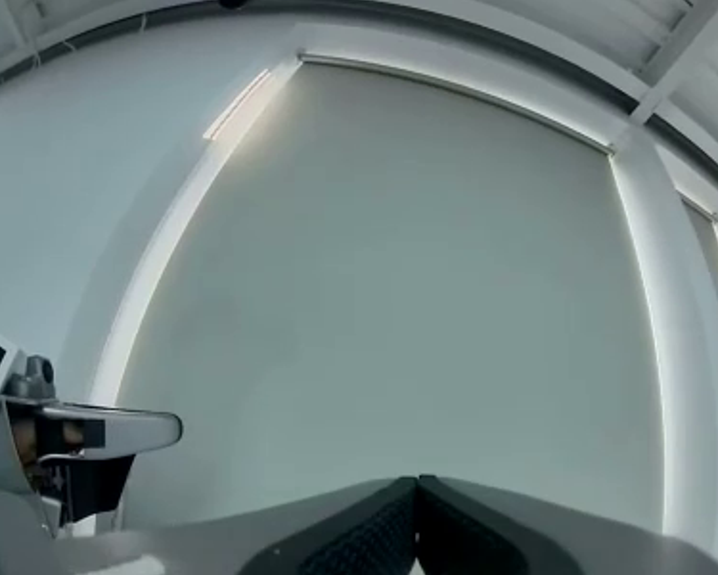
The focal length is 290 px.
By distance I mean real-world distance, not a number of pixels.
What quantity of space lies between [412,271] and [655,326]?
0.905m

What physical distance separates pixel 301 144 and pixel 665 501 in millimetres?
1630

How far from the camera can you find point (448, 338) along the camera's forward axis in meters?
0.653

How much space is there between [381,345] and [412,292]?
0.520ft

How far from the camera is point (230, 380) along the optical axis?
593 millimetres

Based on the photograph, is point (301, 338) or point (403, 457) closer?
point (403, 457)

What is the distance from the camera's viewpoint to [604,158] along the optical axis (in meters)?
1.118

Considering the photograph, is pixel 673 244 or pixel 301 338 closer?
pixel 301 338

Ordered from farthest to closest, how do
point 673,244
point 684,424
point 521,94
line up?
point 521,94 > point 673,244 > point 684,424

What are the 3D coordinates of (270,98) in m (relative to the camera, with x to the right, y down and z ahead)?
(-0.356, -0.725, 1.054)

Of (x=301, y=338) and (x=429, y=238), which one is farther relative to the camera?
(x=429, y=238)

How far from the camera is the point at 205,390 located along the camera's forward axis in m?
0.581

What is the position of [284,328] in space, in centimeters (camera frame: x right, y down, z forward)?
(-16.8, 8.9, 64.9)

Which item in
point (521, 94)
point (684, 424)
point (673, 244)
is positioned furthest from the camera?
point (521, 94)

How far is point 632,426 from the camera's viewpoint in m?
0.546

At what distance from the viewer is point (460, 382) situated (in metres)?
0.605

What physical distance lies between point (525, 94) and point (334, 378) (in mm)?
1434

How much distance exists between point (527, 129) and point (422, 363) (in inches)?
46.65

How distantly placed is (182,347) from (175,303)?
0.115m

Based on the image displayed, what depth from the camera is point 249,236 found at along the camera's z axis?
75.7 cm

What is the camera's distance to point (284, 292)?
68.8 cm

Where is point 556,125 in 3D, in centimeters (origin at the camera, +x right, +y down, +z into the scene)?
(89.5, -82.2, 112.4)

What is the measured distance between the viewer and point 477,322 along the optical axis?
67.4cm
